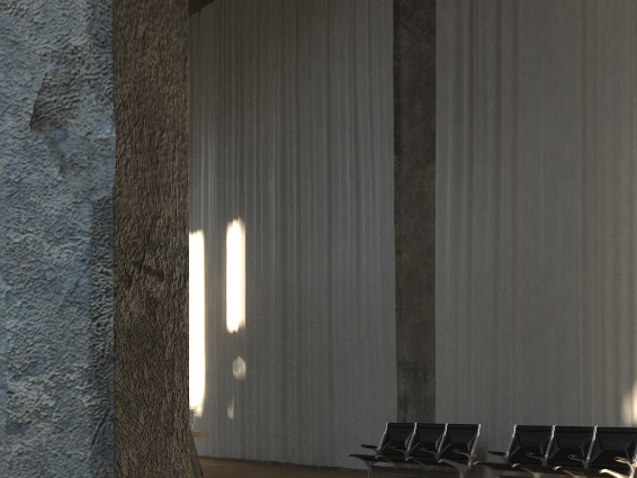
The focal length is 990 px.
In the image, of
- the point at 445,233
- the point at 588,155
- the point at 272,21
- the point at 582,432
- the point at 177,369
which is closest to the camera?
the point at 177,369

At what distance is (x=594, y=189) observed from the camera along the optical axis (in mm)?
11672

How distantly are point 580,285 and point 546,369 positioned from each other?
1147 millimetres

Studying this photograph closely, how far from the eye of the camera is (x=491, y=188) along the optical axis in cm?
1304

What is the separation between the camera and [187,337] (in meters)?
1.42

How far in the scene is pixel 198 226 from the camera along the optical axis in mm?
19553

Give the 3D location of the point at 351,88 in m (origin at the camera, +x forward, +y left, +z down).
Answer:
(15.89, -0.53, -2.31)

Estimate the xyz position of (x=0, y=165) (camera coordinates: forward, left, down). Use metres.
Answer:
(1.18, 0.36, -0.08)

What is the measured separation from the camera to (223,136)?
19.0 metres

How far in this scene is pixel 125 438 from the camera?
3.81 feet

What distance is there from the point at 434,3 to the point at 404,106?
148 cm

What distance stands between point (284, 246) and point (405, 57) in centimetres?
388

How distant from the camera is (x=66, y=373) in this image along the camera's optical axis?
3.70 feet

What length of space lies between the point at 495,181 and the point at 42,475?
12246mm

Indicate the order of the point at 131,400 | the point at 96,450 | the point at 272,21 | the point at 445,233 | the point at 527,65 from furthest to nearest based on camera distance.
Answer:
the point at 272,21
the point at 445,233
the point at 527,65
the point at 131,400
the point at 96,450

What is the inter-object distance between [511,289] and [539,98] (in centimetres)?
240

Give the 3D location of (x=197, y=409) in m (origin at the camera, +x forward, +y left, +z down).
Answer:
(19.03, 2.34, 3.28)

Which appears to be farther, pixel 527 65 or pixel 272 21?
pixel 272 21

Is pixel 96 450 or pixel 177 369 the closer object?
pixel 96 450

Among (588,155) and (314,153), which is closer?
(588,155)

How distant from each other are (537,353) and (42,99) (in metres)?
11.5

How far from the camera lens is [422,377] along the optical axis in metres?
14.1

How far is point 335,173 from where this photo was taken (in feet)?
52.6
